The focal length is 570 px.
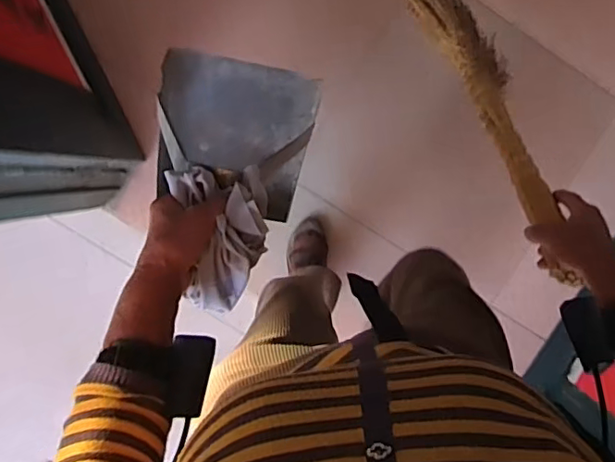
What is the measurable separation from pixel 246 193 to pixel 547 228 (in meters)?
0.334

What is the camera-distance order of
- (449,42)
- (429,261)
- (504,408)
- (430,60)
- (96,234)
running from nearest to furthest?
(504,408) → (429,261) → (449,42) → (430,60) → (96,234)

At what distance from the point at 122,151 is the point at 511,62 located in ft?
3.113

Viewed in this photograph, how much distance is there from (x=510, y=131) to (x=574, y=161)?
2.253ft

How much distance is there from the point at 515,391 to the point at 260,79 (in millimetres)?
771

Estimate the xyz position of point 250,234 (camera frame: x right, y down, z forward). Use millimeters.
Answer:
(-58, 4, 588)

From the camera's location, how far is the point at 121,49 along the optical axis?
52.01 inches

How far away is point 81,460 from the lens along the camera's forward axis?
1.449ft

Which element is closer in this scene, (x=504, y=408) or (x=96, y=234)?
(x=504, y=408)

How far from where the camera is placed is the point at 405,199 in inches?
53.99

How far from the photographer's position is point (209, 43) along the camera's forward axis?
52.75 inches

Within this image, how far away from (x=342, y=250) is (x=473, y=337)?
730 millimetres

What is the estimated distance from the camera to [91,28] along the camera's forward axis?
1.305 meters

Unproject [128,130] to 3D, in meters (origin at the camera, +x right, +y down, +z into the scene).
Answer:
(-0.421, -0.239, 1.365)

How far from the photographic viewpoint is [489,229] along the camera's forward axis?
134.7 cm

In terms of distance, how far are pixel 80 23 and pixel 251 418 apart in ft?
3.989

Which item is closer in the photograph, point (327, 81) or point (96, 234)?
point (327, 81)

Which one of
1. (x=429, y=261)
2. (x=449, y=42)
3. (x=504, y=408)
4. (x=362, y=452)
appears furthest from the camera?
(x=449, y=42)

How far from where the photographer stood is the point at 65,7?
4.178 feet

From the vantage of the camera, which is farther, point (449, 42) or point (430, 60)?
point (430, 60)

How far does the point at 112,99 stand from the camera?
133.3 centimetres

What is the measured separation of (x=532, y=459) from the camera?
293mm

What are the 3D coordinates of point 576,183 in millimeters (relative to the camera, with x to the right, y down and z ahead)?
(682, -119, 1391)
